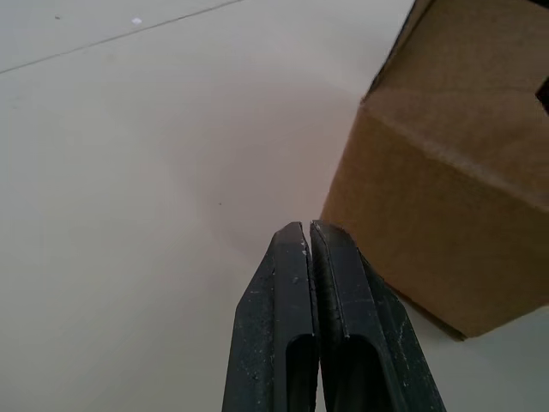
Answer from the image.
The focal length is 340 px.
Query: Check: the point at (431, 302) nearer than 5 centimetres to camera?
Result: No
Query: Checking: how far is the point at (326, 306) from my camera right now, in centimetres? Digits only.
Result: 6.5
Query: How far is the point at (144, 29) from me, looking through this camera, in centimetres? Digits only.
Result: 22.4
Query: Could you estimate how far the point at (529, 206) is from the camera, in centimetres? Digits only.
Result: 7.1
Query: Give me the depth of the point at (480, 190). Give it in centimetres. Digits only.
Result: 7.5
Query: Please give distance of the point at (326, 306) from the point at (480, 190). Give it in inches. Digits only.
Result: 1.7
